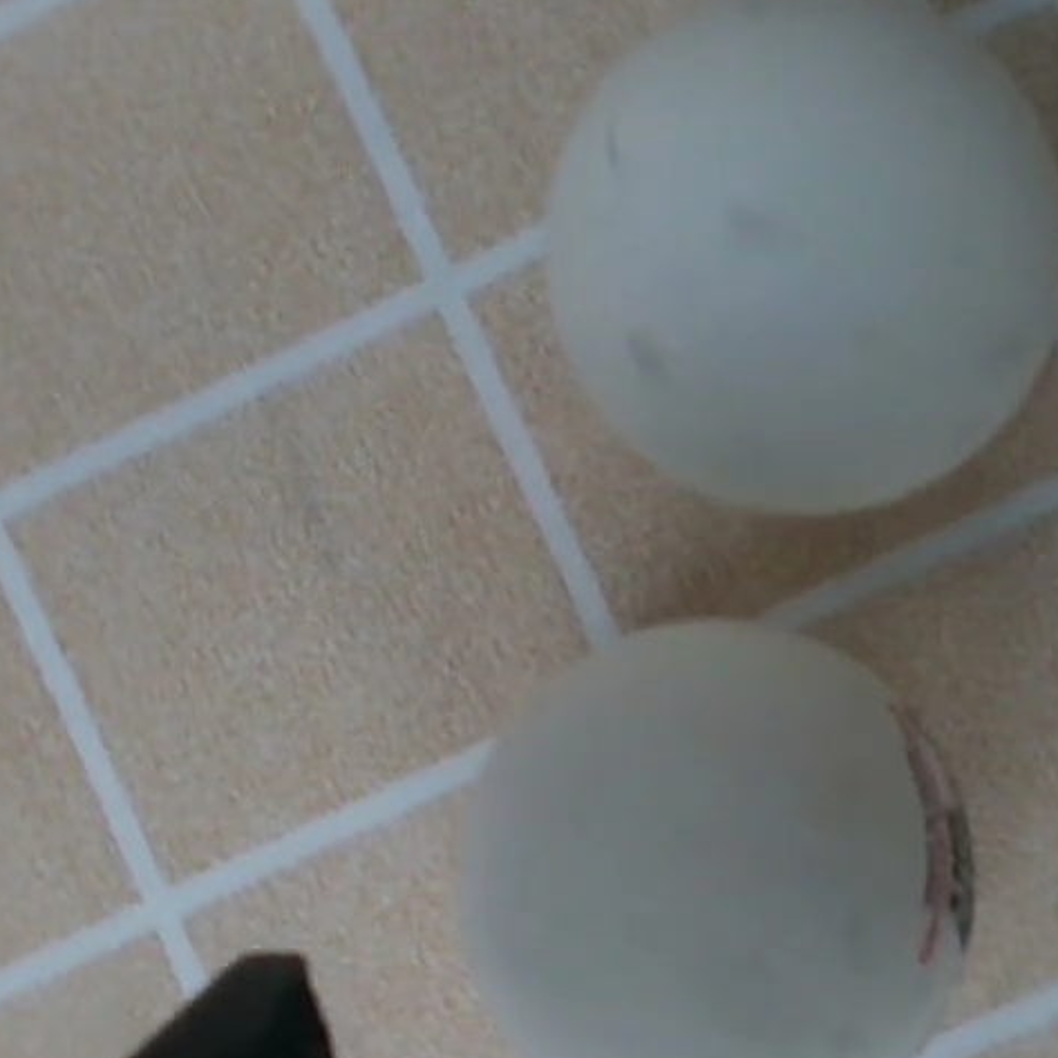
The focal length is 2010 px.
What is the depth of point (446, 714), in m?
0.178
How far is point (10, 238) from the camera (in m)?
0.183
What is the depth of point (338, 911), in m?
0.179
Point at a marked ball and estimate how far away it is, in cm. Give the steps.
Location: (723, 884)
Opposite edges: (490, 1006), (943, 771)
Apparent size = √((943 - 490)² + (1006 - 771)²) = 510 px
Real size ≈ 3.7 cm
Distance = focal length · real size / apparent size = 2010 · 3.7 / 510 = 14.6 cm
